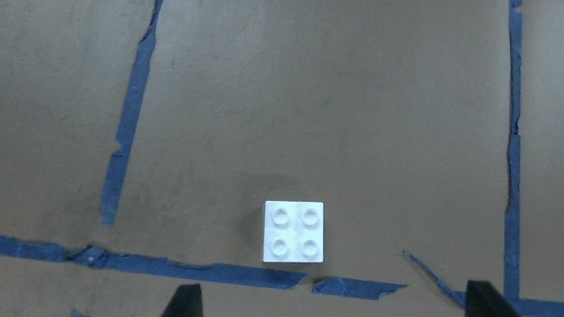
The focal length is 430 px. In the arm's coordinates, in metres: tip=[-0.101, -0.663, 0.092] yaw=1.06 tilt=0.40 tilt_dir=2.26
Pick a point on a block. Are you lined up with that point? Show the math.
Block: at (294, 223)
Spot straight below the gripper: (298, 280)
Gap right in the picture ≈ -0.004 m
Gap up in the picture ≈ 0.030 m
Picture right, in the arm's axes = (cos(yaw), sin(yaw)) = (cos(1.06), sin(1.06)) = (0.489, 0.872)
Picture up, in the arm's axes = (-sin(yaw), cos(yaw)) = (-0.872, 0.489)
Move = gap right · picture right + gap up · picture up = -0.004 · (0.489, 0.872) + 0.030 · (-0.872, 0.489) = (-0.028, 0.011) m
Goal = tip + move = (-0.101, -0.663) + (-0.028, 0.011) = (-0.129, -0.652) m
Distance to move = √((-0.028)² + 0.011²) = 0.030 m
Lined up (within 0.02 m)? 0.030 ≥ 0.02, so no
